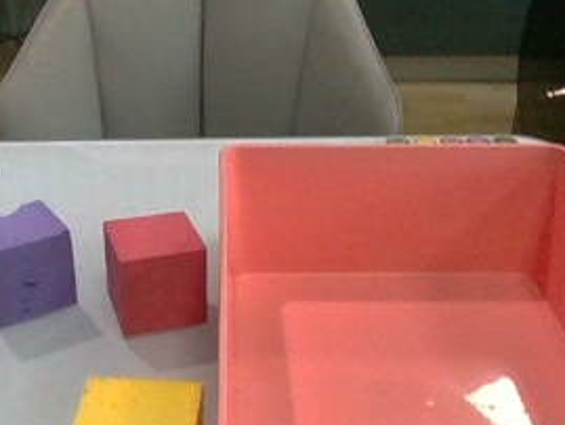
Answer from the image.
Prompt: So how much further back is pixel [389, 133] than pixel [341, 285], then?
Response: That's about 38.0 cm.

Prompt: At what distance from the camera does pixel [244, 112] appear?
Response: It's 109.6 cm away.

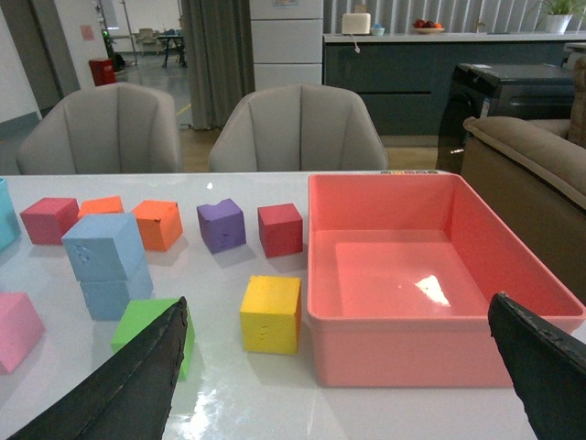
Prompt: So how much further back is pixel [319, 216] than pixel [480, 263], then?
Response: That's about 12.9 cm.

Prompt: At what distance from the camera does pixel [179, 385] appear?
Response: It's 38.1 cm away.

